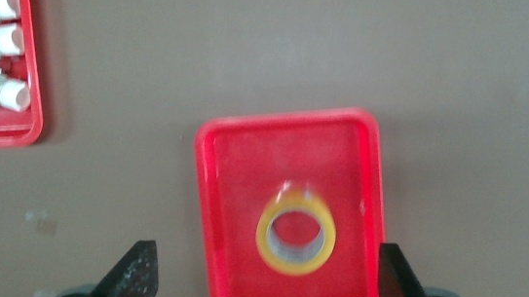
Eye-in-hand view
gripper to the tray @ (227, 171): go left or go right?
left
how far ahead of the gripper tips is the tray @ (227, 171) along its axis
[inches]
16.1
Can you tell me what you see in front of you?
I see a roll of yellow tape in a red tray on a grey surface, part of another red tray holding white objects at the upper left, and my dark gripper fingers at the bottom edge.
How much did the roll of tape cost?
I can't tell from a photo.
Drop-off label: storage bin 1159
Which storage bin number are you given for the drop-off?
1159
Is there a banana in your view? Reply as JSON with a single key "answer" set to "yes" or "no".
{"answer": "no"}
